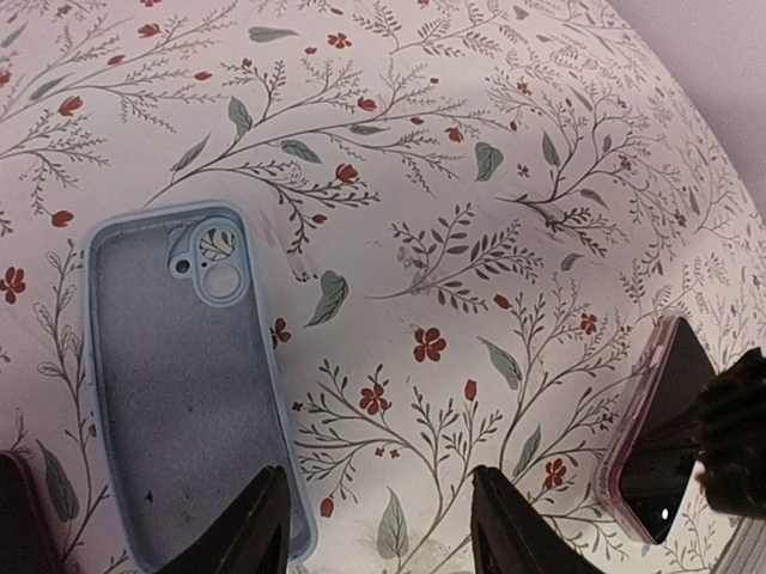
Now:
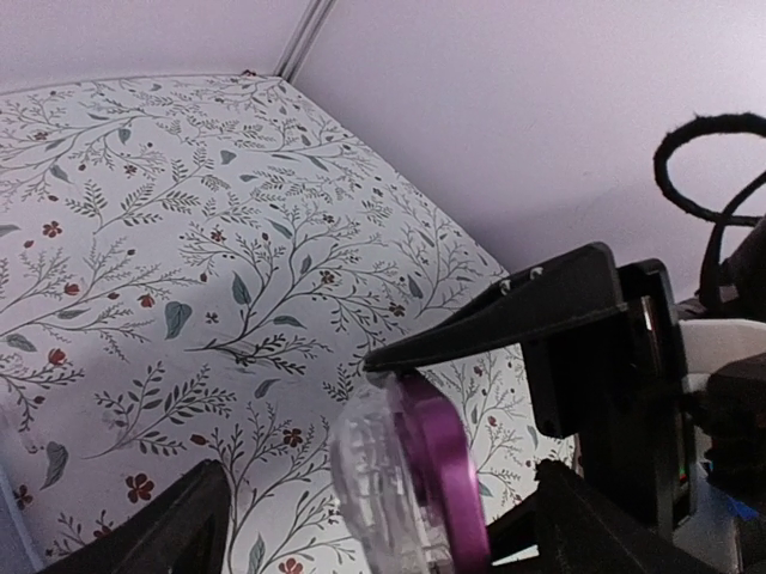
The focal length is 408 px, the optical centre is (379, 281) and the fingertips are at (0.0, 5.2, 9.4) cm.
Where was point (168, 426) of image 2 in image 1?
[472, 278]
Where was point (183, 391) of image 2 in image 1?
[492, 243]
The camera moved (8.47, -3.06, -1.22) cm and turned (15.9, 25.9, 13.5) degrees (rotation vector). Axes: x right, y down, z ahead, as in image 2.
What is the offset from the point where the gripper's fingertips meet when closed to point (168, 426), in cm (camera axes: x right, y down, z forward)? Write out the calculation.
In image 1: (472, 278)
Lens distortion: too large to triangulate
Depth by eye ≈ 20.7 cm
Right of the camera ≈ -12.4 cm
Down from the camera ≈ 8.5 cm
From the fingertips = (right, down, depth) - fingertips = (-12.4, 8.5, 20.7) - (0.0, 5.2, 9.4) = (-12.4, 3.3, 11.3) cm
Between the fingers? no
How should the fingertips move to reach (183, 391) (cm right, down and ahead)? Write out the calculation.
In image 1: (492, 243)
Lens distortion: too large to triangulate
Depth by eye ≈ 22.8 cm
Right of the camera ≈ -12.2 cm
Down from the camera ≈ 6.9 cm
From the fingertips = (right, down, depth) - fingertips = (-12.2, 6.9, 22.8) - (0.0, 5.2, 9.4) = (-12.2, 1.7, 13.4) cm
Between the fingers? no
